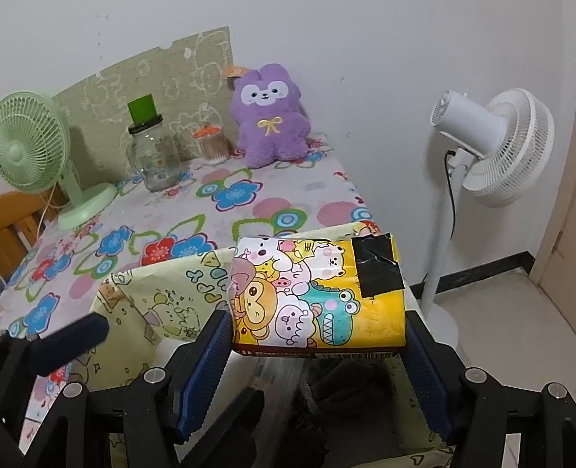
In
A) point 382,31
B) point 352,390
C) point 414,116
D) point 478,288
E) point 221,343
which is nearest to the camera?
point 221,343

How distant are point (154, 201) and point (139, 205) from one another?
0.035 meters

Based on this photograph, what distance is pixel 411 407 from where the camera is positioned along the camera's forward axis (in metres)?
0.118

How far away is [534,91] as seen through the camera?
1.920ft

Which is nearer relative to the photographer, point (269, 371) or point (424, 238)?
point (269, 371)

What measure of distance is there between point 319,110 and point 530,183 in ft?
1.546

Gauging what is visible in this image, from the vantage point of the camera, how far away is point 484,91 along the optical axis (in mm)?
603

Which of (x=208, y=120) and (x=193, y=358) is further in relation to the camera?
(x=208, y=120)

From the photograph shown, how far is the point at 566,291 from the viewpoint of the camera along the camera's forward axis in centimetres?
76.9

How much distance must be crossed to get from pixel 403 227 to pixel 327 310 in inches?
31.59

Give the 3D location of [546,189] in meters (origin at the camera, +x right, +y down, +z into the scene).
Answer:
(0.914, -0.165, 0.765)

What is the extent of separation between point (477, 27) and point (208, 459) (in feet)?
2.872

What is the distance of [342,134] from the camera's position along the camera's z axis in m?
0.670

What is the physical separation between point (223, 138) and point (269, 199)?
0.233 meters

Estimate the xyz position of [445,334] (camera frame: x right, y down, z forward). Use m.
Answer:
(0.549, 0.355, 0.906)

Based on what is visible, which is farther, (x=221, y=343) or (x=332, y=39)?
(x=332, y=39)

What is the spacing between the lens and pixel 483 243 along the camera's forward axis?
926 millimetres

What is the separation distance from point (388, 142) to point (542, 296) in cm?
98.3

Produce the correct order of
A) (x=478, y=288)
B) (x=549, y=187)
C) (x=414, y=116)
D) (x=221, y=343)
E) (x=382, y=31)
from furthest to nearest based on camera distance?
(x=478, y=288)
(x=549, y=187)
(x=414, y=116)
(x=382, y=31)
(x=221, y=343)

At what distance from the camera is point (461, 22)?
498 millimetres

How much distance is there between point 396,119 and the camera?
2.141 feet

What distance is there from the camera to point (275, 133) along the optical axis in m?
0.512

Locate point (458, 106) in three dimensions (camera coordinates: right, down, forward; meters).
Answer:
(0.327, -0.252, 0.478)
